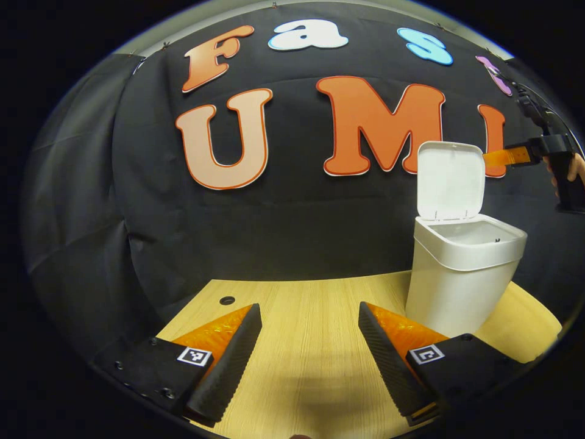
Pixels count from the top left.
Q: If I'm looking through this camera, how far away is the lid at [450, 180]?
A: It's roughly 31.7 cm from the lens.
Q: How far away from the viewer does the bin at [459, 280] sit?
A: 19.9 cm.
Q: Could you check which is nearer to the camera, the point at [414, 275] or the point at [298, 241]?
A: The point at [414, 275] is closer.
